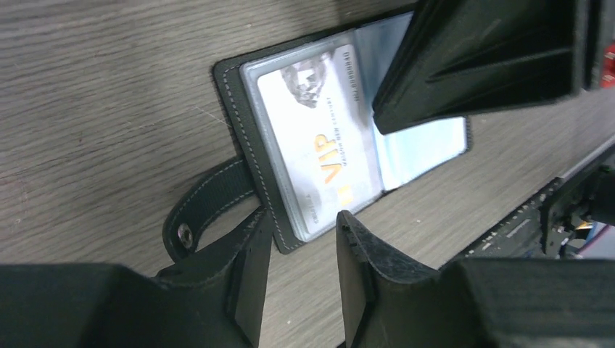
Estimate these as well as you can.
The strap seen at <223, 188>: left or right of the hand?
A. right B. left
B
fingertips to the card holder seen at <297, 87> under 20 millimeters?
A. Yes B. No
B
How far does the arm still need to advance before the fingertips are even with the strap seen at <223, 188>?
6 millimeters.
